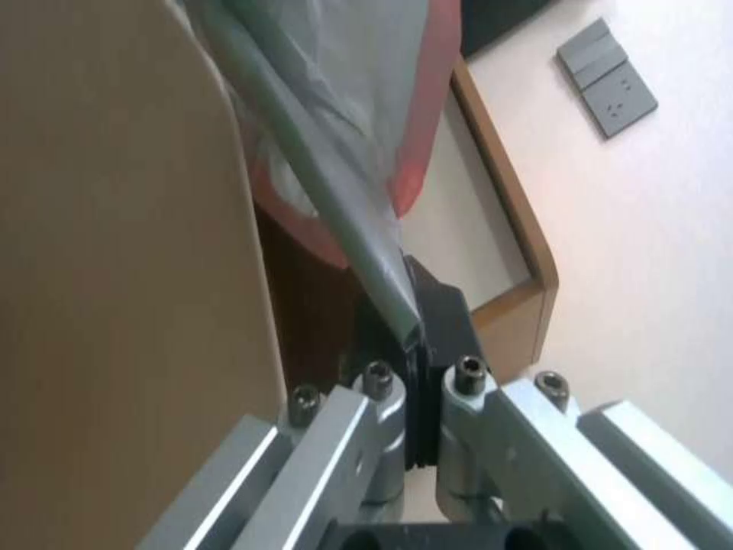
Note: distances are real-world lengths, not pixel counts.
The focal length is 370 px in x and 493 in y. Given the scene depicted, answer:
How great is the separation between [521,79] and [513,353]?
464 millimetres

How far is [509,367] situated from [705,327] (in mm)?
292

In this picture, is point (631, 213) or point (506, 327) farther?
point (631, 213)

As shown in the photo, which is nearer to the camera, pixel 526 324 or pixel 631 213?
pixel 526 324

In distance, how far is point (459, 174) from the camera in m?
0.374

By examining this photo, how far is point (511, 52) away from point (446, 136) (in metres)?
0.478

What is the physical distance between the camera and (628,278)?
0.587 m

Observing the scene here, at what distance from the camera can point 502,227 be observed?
1.137 feet

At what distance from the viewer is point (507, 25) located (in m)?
0.754

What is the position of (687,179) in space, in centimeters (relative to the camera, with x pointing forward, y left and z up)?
(58.6, -51.0, 11.5)

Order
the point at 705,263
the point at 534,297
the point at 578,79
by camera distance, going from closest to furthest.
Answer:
the point at 534,297 < the point at 705,263 < the point at 578,79

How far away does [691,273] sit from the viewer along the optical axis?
0.557 m

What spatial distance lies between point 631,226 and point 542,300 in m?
0.383

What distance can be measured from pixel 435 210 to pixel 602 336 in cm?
38.7

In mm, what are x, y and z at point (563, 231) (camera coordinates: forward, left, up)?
(638, -338, 58)

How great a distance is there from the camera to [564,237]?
63.6 centimetres

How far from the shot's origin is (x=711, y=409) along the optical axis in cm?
51.5

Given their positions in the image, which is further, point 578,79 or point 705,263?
point 578,79

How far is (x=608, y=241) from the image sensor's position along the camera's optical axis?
23.99 inches

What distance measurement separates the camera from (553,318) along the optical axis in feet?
2.009

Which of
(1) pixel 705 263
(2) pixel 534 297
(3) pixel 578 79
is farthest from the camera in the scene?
(3) pixel 578 79

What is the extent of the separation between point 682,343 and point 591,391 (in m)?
0.136

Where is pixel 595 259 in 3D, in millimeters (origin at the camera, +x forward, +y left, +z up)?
(611, -377, 20)
